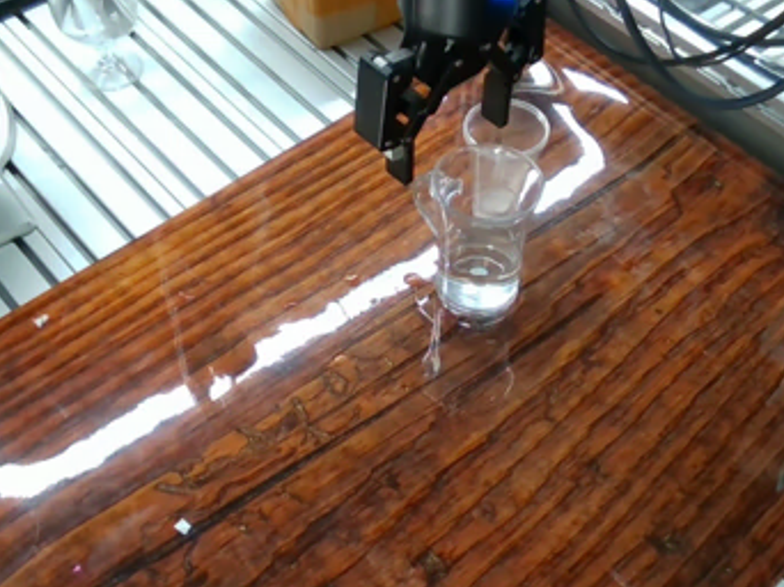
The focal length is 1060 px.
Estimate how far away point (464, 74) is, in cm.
69.0
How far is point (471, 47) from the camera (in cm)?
67.6
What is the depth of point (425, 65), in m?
0.657
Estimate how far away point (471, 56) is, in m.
0.682
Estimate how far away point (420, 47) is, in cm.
64.8
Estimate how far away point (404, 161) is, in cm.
70.9
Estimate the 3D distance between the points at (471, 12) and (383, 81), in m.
0.065
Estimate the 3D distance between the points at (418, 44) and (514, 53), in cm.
10.8
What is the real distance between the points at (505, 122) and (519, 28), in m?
0.068
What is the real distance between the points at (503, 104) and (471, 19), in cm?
12.6
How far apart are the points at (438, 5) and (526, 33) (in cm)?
11.2
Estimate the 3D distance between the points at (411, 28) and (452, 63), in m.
0.034
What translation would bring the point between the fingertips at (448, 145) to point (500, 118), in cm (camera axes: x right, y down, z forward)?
3.8, -2.1, 0.9
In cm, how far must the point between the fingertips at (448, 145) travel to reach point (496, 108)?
4.5
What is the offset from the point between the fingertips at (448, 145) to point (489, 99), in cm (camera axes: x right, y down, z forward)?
3.0, -3.4, 0.8
